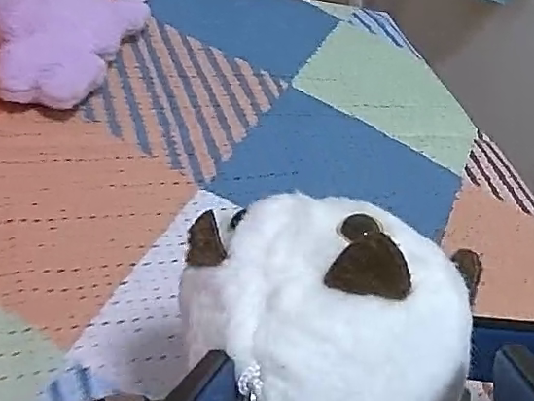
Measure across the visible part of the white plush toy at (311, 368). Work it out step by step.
True size: about 6.7 cm
Edge pixels: (186, 351), (463, 390)
Size in the image = sqrt((463 - 186)^2 + (390 - 351)^2) = 280 px
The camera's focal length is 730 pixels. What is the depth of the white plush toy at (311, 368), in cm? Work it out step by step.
Depth = focal length * true size / size in the image = 730 * 6.7 / 280 = 17.5 cm
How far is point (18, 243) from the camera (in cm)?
29.6
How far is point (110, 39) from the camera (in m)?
0.391
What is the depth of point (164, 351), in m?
0.286
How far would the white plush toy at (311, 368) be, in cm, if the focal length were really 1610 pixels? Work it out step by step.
Depth = focal length * true size / size in the image = 1610 * 6.7 / 280 = 38.5 cm
